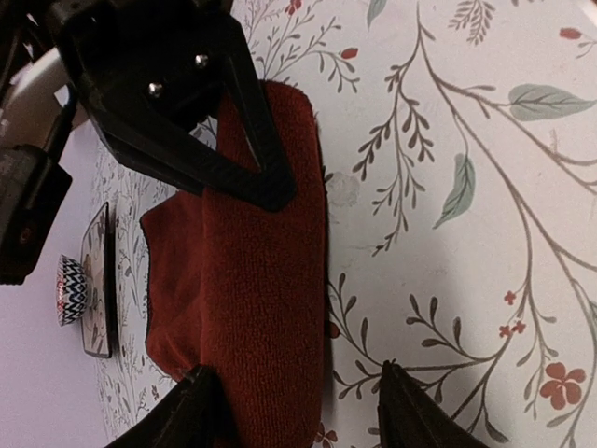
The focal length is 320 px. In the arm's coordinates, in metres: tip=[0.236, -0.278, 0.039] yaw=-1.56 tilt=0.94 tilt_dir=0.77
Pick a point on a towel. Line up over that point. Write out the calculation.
Towel: pixel (237, 291)
Spot straight below the gripper: (359, 357)
Error right in the picture ≈ -0.020 m
Error up in the picture ≈ 0.029 m
Picture right, in the arm's axes = (cos(yaw), sin(yaw)) = (cos(-1.56), sin(-1.56)) = (0.011, -1.000)
Picture up, in the arm's axes = (-sin(yaw), cos(yaw)) = (1.000, 0.011)
Move = error right × picture right + error up × picture up = -0.020 × (0.011, -1.000) + 0.029 × (1.000, 0.011) = (0.029, 0.020) m
Target = tip + move = (0.236, -0.278) + (0.029, 0.020) = (0.265, -0.258) m
Distance to move = √(0.029² + 0.020²) = 0.035 m
Lined up before moving (within 0.02 m)? 0.035 ≥ 0.02, so no
